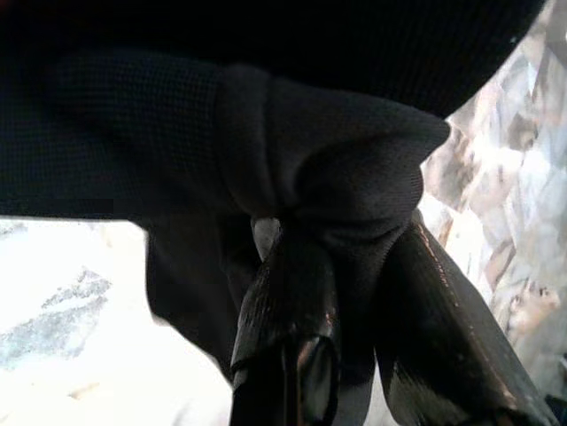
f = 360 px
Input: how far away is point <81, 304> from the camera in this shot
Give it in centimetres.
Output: 78.2 cm
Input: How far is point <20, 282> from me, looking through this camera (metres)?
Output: 0.717 m
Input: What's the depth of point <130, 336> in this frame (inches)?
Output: 33.4 in
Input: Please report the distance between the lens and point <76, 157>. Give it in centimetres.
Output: 6.9 cm
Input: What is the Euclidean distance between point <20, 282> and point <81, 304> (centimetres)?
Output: 12.3 cm
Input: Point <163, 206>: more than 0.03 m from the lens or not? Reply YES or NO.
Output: YES
